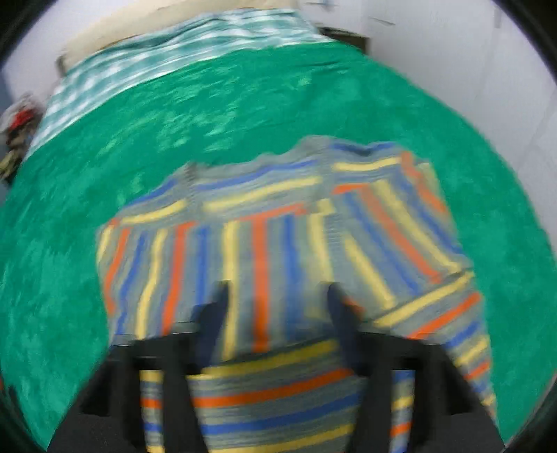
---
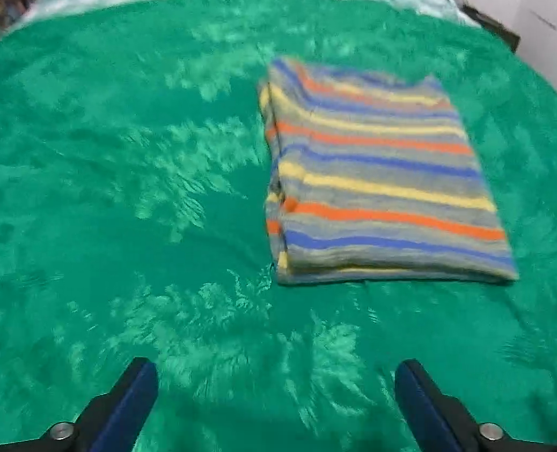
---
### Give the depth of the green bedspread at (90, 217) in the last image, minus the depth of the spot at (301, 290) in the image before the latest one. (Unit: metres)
0.05 m

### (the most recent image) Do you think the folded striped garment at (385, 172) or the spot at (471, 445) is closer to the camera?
the spot at (471, 445)

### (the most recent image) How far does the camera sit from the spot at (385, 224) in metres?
0.21 m

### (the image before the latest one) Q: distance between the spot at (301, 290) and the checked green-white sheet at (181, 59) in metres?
1.00 m

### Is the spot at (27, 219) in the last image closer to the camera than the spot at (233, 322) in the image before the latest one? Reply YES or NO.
NO

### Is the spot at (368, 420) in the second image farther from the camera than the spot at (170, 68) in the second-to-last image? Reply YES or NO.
NO

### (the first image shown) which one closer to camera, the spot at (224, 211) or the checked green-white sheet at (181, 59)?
the spot at (224, 211)

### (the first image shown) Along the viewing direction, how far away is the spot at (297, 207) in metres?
0.20 m

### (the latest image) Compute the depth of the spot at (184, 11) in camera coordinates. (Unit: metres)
0.60 m

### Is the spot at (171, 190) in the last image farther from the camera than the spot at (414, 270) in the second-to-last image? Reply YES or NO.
YES

